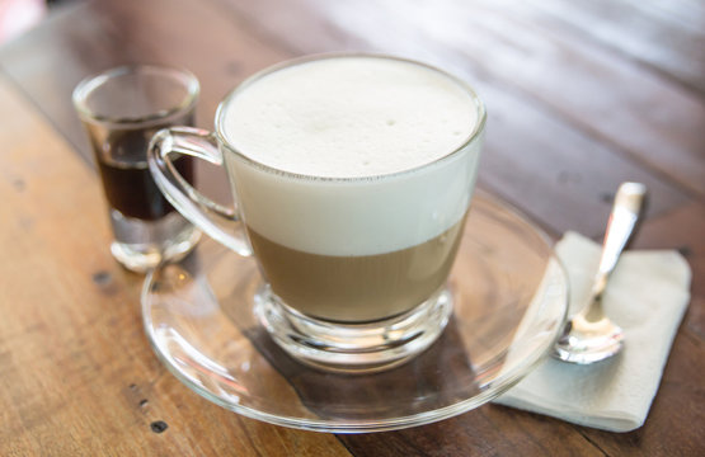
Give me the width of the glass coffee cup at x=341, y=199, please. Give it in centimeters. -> Approximately 8.9 centimeters.
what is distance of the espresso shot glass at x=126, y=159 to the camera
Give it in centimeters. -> Approximately 46.2 centimeters.
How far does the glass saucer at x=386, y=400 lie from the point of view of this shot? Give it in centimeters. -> Approximately 39.7 centimeters.
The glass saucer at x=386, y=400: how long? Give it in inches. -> Approximately 5.4 inches.
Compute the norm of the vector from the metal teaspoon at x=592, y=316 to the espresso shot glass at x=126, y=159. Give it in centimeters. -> Approximately 17.7 centimeters.
